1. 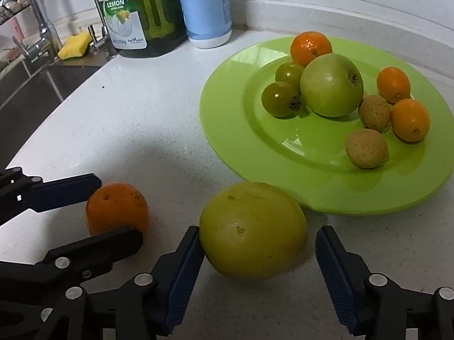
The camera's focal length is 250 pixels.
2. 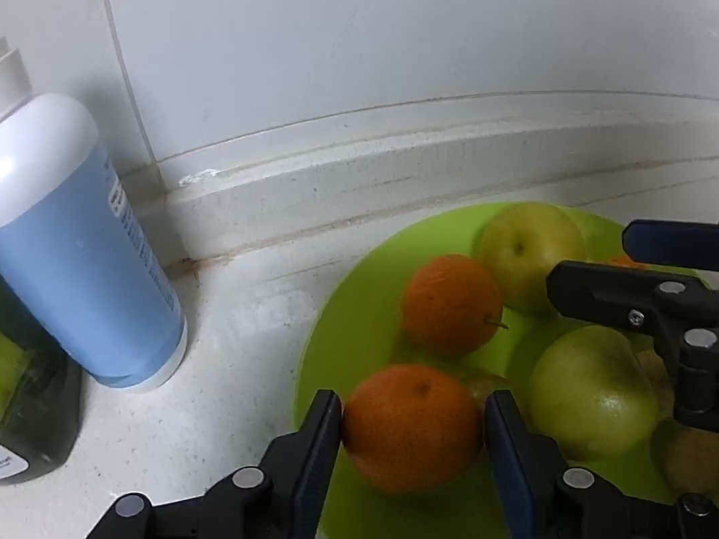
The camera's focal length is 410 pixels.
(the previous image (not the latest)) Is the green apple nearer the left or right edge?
right
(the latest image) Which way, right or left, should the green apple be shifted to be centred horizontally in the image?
left
